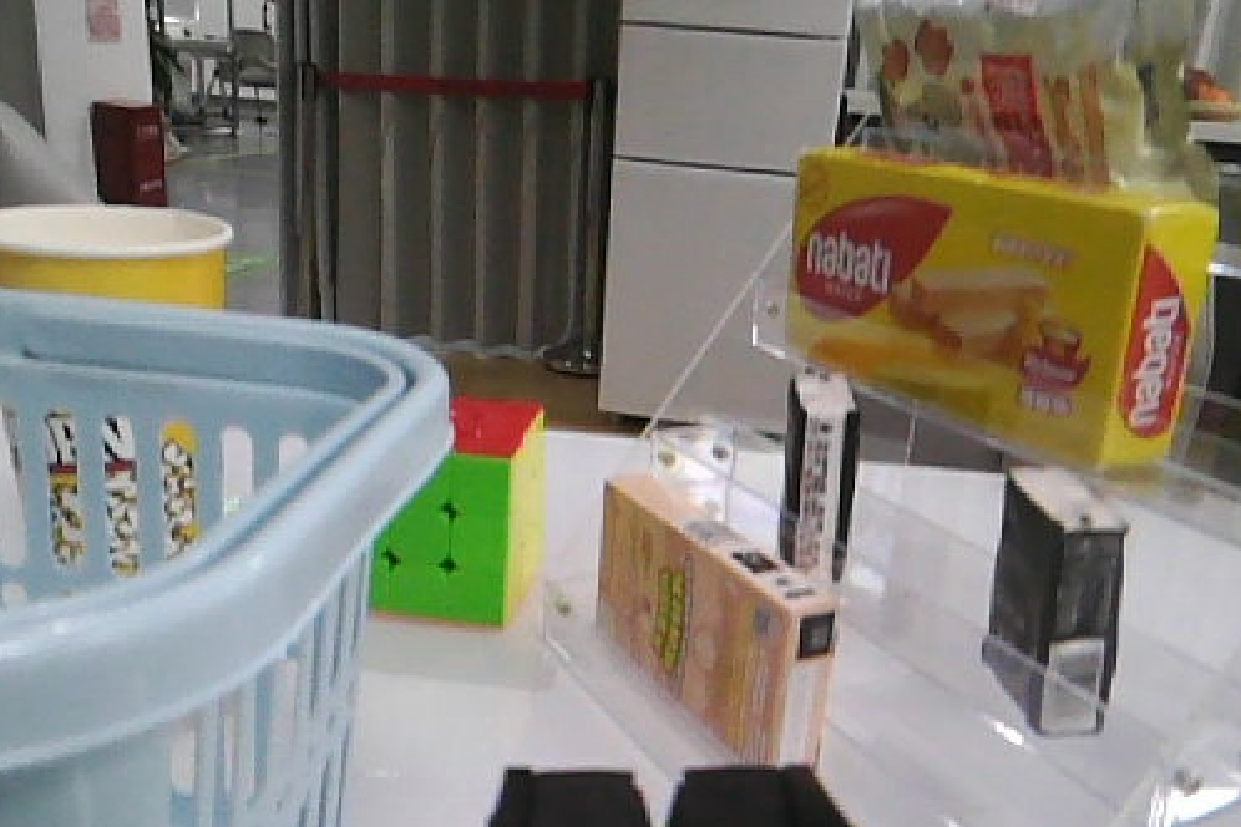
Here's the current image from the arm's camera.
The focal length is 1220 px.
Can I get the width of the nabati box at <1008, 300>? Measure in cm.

9.4 centimetres

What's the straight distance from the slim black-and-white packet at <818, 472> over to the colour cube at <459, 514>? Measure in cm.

18.9 centimetres

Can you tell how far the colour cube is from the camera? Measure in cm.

59.6 centimetres

